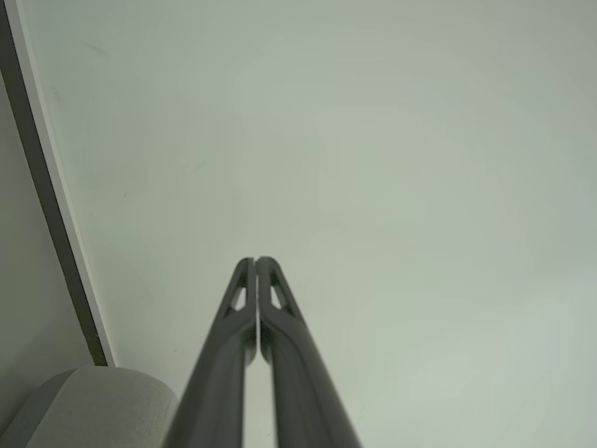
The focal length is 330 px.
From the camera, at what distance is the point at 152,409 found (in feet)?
1.918

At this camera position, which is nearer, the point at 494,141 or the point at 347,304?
the point at 494,141

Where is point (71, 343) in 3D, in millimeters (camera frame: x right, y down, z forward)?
(-594, 316, 751)

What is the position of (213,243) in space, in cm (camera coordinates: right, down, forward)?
(-19.6, 4.5, 73.1)

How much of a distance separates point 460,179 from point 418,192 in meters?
0.085

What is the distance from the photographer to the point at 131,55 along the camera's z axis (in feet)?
1.810

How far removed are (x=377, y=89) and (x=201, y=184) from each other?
1.261 feet

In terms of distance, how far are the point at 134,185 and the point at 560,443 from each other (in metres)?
1.635

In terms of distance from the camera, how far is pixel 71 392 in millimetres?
570

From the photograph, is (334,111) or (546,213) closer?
(334,111)

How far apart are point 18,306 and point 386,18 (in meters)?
0.889

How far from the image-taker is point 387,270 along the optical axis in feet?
2.650

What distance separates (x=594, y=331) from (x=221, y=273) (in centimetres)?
101.0

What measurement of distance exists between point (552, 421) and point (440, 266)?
0.811 meters

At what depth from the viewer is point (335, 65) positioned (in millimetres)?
604

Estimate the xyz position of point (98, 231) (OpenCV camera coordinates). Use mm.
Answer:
(-464, 17, 691)

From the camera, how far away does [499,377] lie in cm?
100.2

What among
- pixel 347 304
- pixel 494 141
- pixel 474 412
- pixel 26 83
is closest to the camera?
pixel 26 83

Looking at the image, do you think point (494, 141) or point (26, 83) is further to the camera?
point (494, 141)

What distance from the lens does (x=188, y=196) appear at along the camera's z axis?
677 millimetres

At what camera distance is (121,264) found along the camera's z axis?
73.4cm

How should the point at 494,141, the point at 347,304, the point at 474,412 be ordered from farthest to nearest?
1. the point at 474,412
2. the point at 347,304
3. the point at 494,141

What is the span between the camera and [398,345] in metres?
0.918
